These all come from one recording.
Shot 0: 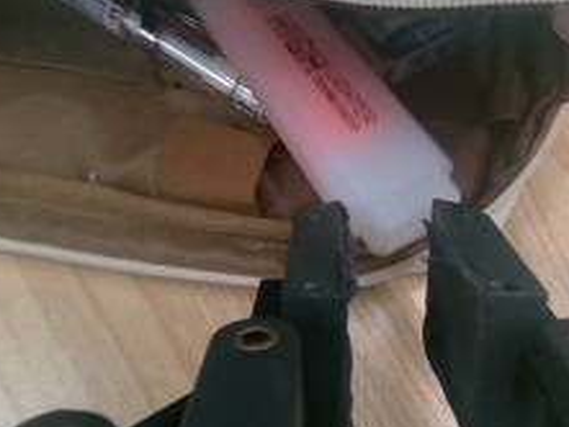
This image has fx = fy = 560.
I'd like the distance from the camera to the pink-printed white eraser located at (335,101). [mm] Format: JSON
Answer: {"result_mm": 108}
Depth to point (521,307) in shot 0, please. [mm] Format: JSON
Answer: {"result_mm": 69}
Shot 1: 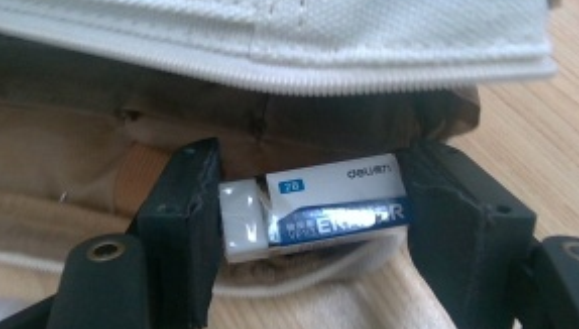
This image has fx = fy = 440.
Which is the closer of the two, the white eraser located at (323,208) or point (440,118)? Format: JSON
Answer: {"result": "white eraser located at (323,208)"}
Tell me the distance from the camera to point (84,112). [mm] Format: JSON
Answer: {"result_mm": 142}
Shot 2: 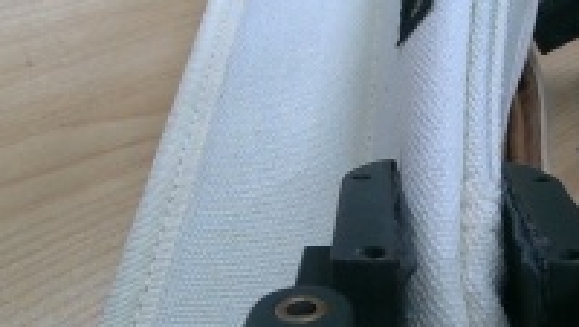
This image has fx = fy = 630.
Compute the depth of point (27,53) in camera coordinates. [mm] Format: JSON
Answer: {"result_mm": 210}
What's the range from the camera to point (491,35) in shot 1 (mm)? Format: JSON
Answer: {"result_mm": 75}
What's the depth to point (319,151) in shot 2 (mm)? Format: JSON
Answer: {"result_mm": 189}
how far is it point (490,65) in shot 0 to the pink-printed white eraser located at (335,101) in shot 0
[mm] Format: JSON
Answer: {"result_mm": 52}
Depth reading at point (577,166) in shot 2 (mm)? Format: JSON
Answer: {"result_mm": 214}
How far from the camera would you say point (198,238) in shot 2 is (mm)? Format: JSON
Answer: {"result_mm": 175}
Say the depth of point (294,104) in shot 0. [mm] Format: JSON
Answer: {"result_mm": 111}
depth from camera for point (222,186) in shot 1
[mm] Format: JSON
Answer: {"result_mm": 87}
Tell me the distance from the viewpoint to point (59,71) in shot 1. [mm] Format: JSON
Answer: {"result_mm": 148}
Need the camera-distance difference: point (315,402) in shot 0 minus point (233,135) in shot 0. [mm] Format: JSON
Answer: {"result_mm": -58}
